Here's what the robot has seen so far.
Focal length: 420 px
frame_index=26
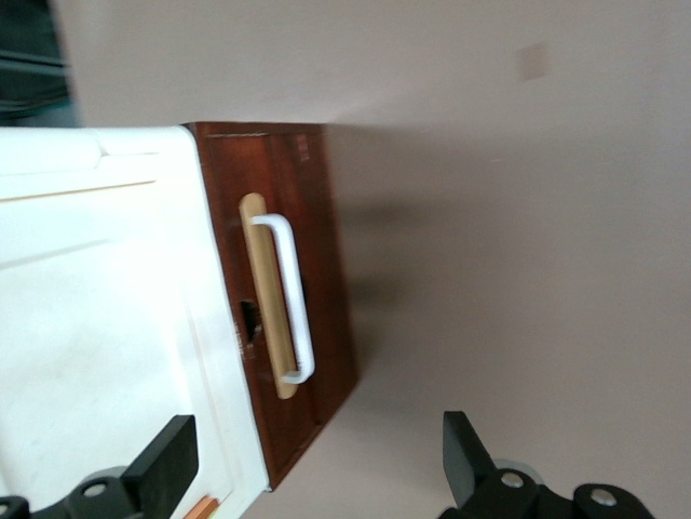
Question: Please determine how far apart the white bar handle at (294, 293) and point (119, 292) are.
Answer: approximately 15.4 centimeters

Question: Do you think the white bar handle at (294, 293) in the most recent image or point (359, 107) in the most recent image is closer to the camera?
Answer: the white bar handle at (294, 293) in the most recent image

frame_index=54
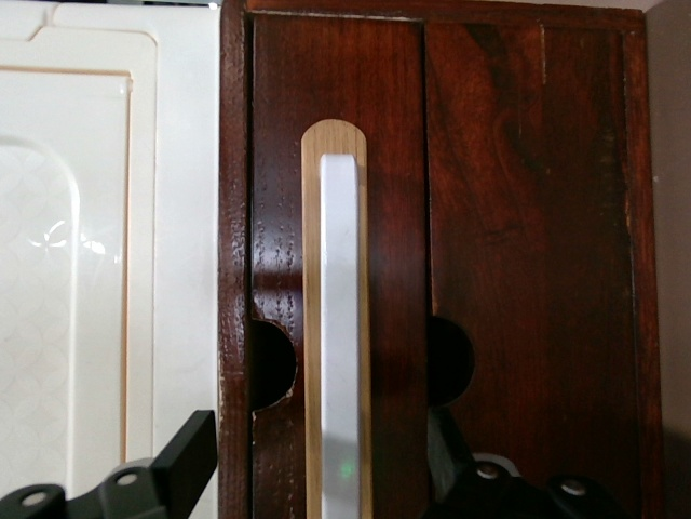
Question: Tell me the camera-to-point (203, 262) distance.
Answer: approximately 18.9 centimeters

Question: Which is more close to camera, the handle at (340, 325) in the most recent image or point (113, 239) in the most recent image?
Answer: the handle at (340, 325) in the most recent image

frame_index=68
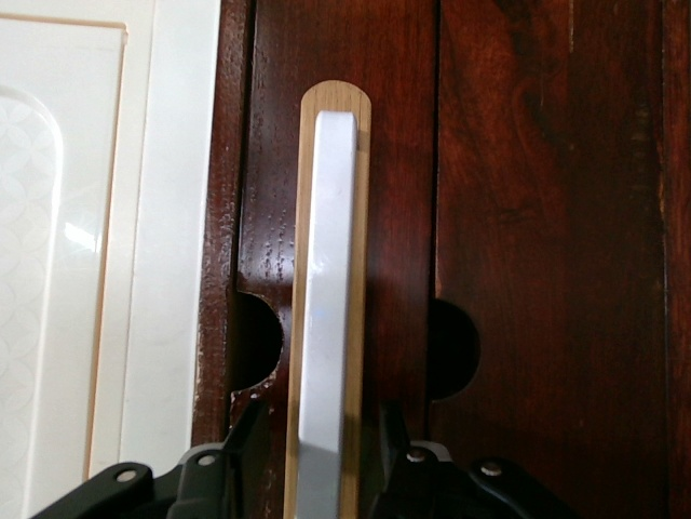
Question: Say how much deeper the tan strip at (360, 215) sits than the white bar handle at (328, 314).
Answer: approximately 2.2 centimeters

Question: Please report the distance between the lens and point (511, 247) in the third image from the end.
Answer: approximately 44.3 centimeters

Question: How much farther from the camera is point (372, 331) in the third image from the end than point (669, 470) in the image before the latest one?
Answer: 35.7 centimeters

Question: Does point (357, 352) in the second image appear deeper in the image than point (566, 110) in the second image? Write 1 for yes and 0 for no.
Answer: 0

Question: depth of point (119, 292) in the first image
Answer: approximately 27.8 centimeters

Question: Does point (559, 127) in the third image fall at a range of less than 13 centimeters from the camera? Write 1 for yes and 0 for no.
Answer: 0

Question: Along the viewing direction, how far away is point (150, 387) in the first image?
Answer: approximately 29.7 centimeters

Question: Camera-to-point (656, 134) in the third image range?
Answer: approximately 17.8 centimeters

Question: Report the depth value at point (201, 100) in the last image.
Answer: approximately 17.8 centimeters

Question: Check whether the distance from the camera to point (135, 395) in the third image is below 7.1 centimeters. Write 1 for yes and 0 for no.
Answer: 0

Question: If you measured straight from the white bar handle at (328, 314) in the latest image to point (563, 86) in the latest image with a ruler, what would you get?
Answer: approximately 14.1 centimeters

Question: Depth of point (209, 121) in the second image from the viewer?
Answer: approximately 19.0 centimeters

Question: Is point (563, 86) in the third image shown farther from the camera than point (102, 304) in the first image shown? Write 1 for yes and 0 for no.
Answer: 0

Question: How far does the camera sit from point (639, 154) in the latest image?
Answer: approximately 17.7 centimeters

